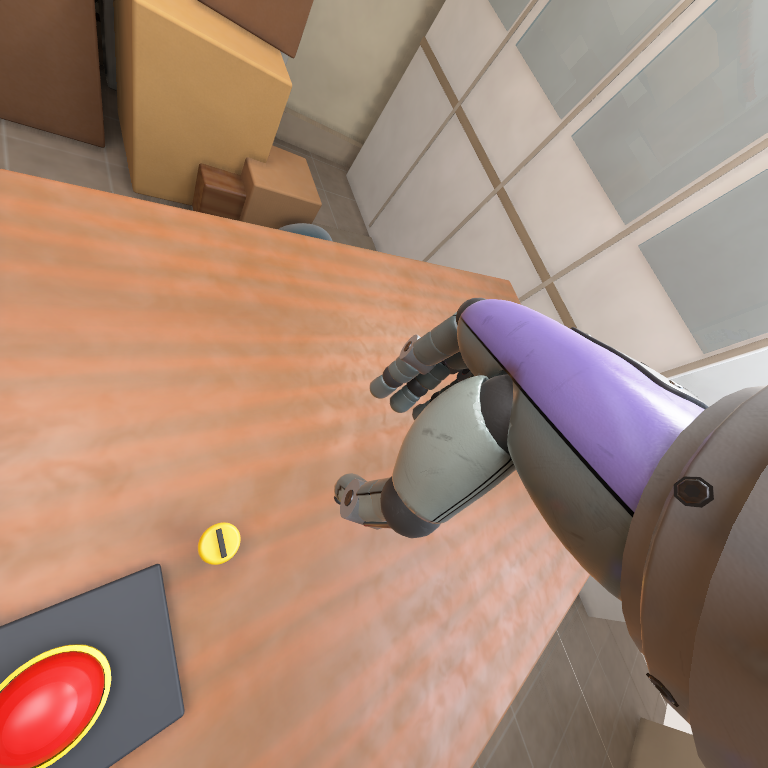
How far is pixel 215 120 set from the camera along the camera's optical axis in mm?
1251

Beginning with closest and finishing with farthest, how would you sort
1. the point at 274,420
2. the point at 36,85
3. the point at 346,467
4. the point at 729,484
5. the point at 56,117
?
the point at 729,484
the point at 274,420
the point at 346,467
the point at 36,85
the point at 56,117

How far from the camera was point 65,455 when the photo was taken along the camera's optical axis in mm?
287

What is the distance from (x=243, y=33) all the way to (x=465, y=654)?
1.946 m

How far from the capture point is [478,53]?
62.21 inches

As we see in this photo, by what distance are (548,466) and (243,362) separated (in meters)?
0.424

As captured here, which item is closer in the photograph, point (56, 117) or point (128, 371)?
point (128, 371)

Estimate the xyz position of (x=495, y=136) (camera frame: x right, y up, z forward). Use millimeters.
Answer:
(560, 1242, 1563)

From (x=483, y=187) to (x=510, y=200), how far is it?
190mm

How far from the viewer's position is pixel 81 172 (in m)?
1.311

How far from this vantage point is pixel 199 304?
414 millimetres

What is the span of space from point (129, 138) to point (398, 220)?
4.655ft

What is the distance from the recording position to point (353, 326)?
0.566 meters

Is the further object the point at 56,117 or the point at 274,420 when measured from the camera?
the point at 56,117

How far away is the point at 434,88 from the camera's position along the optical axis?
1792mm

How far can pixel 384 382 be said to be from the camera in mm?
183

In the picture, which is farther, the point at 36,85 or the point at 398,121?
the point at 398,121

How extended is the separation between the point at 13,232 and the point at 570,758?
9.324ft

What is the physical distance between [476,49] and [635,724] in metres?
4.116

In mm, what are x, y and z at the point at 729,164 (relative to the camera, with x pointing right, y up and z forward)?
(1119, 711, 1008)

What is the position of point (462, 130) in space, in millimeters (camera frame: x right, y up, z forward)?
(427, 1377, 1692)

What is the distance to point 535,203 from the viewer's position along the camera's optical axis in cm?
145.9

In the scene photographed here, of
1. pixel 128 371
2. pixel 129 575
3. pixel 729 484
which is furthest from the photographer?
pixel 128 371
